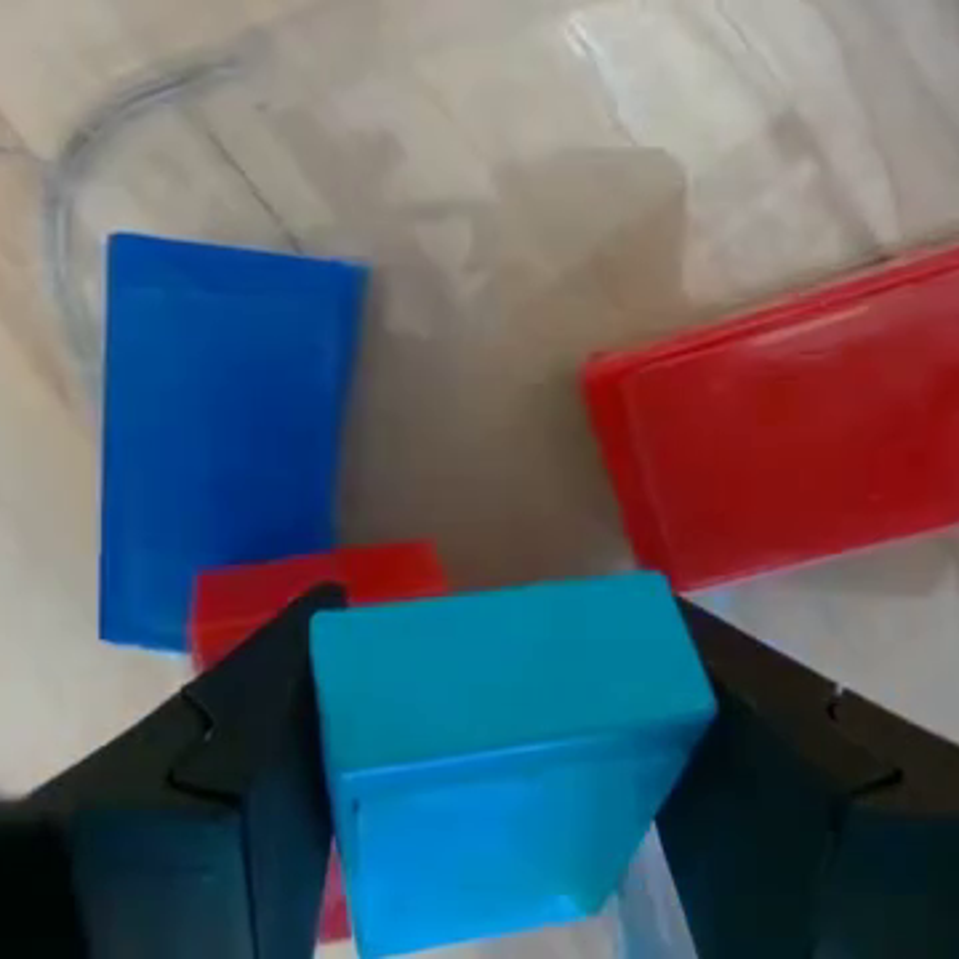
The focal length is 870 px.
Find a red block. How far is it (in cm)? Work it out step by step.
Position in the image: (899, 408)
Opposite edges: (836, 281), (901, 537)
Span in the image = sqrt((901 - 836)^2 + (537 - 281)^2) = 264 px
True span ≈ 3.4 cm
Depth = focal length * true span / span in the image = 870 * 3.4 / 264 = 11.2 cm
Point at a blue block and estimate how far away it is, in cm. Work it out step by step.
Position in the image: (518, 707)
Opposite edges: (328, 787), (703, 734)
Span in the image = sqrt((703 - 328)^2 + (787 - 734)^2) = 379 px
True span ≈ 3.4 cm
Depth = focal length * true span / span in the image = 870 * 3.4 / 379 = 7.8 cm
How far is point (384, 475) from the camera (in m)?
0.142
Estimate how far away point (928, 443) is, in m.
0.108
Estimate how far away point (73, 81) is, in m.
0.135
